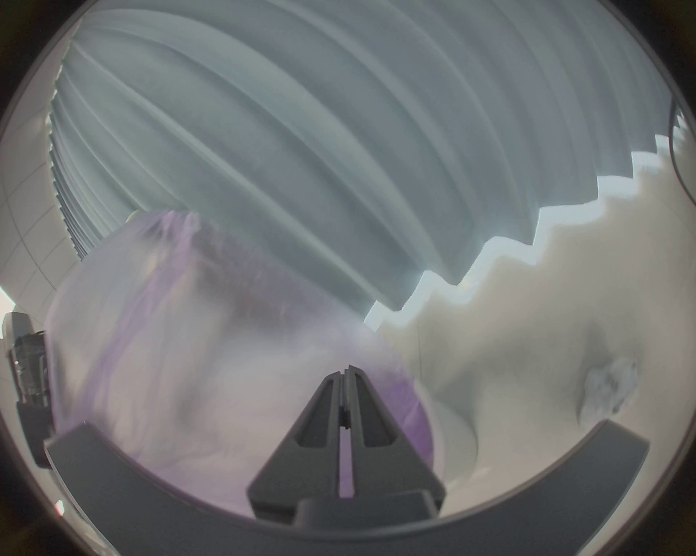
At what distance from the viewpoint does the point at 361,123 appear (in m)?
0.270

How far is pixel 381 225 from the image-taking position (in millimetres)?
469

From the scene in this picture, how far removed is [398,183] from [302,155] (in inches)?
8.65

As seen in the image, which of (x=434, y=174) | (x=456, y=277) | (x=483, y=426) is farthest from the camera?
(x=456, y=277)

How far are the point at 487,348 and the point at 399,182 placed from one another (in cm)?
36.4

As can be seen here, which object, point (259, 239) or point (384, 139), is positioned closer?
point (384, 139)

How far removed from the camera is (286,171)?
361 millimetres

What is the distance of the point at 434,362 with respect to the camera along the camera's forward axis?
388 mm

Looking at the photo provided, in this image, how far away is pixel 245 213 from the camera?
450 mm

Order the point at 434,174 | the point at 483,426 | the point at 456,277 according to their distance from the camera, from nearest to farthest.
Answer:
the point at 483,426 < the point at 434,174 < the point at 456,277

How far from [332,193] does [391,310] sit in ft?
1.163

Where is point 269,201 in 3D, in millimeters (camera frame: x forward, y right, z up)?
(375, -170, 170)

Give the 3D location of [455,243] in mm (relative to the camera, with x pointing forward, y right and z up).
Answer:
(396, 251, 84)

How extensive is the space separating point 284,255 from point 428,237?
1.236 ft

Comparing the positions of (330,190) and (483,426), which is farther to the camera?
(330,190)

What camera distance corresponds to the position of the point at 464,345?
1.151 ft

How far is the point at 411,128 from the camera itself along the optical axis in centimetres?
28.6

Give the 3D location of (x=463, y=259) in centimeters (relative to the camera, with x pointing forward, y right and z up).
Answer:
(41.7, 28.7, 4.8)

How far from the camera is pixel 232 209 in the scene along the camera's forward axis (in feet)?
1.428

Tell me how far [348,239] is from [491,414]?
1.536 feet

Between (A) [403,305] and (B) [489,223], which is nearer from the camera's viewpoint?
(B) [489,223]

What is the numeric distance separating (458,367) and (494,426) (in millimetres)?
142

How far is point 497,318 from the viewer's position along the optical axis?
313 millimetres
